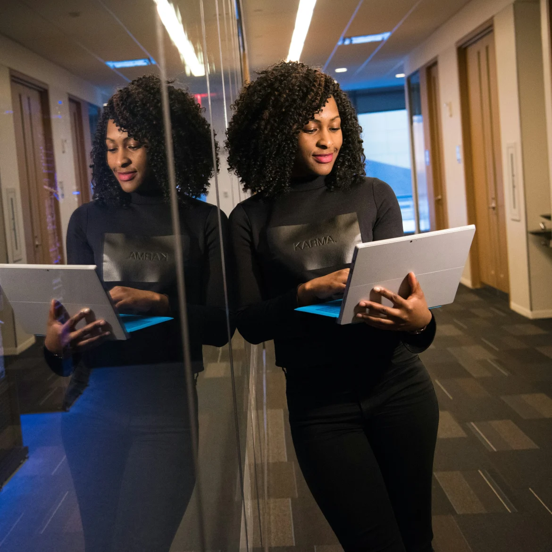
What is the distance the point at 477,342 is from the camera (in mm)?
4395

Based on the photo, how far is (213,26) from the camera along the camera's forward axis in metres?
1.31

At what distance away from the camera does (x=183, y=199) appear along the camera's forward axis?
0.60 metres

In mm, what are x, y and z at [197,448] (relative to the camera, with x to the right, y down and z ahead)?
(-79, 174, 590)

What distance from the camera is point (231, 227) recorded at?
4.05 ft

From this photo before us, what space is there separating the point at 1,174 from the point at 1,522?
5.8 inches

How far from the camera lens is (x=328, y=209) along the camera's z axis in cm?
127

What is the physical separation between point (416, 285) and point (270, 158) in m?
0.42

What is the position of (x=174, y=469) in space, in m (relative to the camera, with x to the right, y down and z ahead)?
(-0.09, 0.16, 0.50)

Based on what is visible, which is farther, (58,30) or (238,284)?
(238,284)

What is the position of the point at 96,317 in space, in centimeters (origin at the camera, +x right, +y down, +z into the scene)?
(-10, 2, 33)

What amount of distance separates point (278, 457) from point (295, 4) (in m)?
4.45

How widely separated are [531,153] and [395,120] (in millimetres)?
8375

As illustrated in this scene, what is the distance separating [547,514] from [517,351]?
211 cm

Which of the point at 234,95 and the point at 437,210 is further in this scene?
the point at 437,210

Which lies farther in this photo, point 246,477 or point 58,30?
point 246,477

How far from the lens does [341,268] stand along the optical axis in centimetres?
124

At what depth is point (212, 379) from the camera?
0.73 metres

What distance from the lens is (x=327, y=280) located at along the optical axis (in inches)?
44.6

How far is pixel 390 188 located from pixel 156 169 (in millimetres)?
916

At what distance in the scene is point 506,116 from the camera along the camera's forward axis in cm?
507

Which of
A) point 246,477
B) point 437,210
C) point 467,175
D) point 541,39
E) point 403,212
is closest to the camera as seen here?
point 246,477

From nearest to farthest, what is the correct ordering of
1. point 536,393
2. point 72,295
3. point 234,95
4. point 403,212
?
point 72,295
point 234,95
point 536,393
point 403,212
